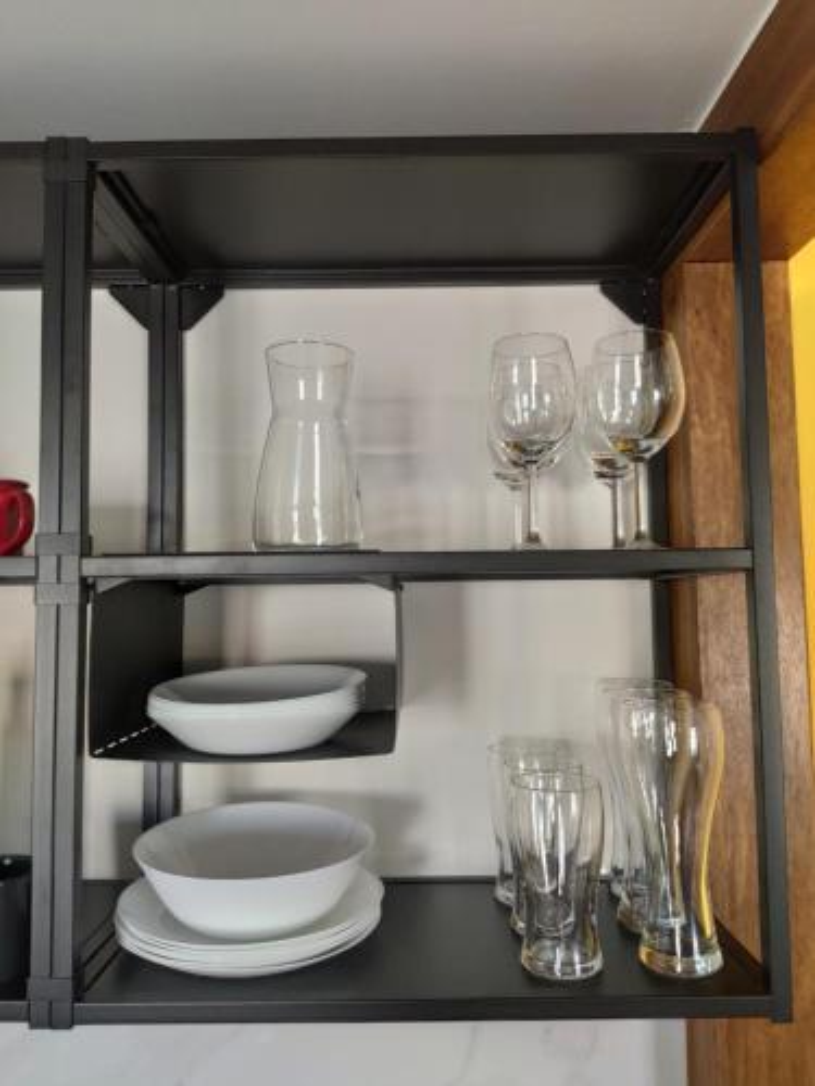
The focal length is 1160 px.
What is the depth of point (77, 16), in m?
0.959
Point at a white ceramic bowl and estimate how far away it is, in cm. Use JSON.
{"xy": [253, 865], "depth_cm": 110.9}
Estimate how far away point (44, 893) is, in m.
0.924
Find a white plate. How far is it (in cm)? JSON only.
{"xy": [190, 941], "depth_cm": 96.7}
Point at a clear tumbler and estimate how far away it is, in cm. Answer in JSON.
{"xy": [559, 872], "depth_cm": 97.2}
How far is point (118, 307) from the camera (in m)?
1.246
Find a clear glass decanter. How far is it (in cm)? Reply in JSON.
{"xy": [307, 450], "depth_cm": 103.4}
